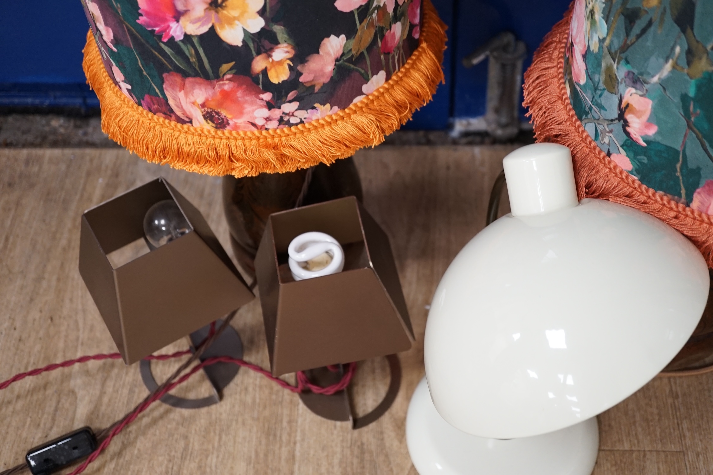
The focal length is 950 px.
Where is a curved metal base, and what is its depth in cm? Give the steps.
Location: (342, 397)
Opposite edges: (302, 401), (398, 389)
Apparent size = sqrt((398 - 302)^2 + (401 - 389)^2) = 97 px
True size: about 11.4 cm
Depth = focal length * true size / apparent size = 950 * 11.4 / 97 = 111.6 cm
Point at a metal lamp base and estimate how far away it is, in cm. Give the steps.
Location: (210, 371)
Opposite edges: (159, 399), (241, 340)
Apparent size = sqrt((241 - 159)^2 + (399 - 340)^2) = 101 px
True size: about 12.4 cm
Depth = focal length * true size / apparent size = 950 * 12.4 / 101 = 116.6 cm
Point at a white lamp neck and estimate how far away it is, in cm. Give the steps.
Location: (540, 179)
Opposite edges: (533, 144), (547, 212)
Apparent size = sqrt((547 - 533)^2 + (212 - 144)^2) = 69 px
True size: about 6.0 cm
Depth = focal length * true size / apparent size = 950 * 6.0 / 69 = 82.6 cm
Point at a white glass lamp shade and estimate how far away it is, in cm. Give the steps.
Location: (557, 306)
Opposite edges: (441, 415), (655, 219)
Apparent size = sqrt((655 - 441)^2 + (415 - 219)^2) = 290 px
True size: about 23.6 cm
Depth = focal length * true size / apparent size = 950 * 23.6 / 290 = 77.3 cm
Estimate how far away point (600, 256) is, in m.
0.77
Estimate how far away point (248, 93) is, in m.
0.86
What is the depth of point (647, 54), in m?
0.72
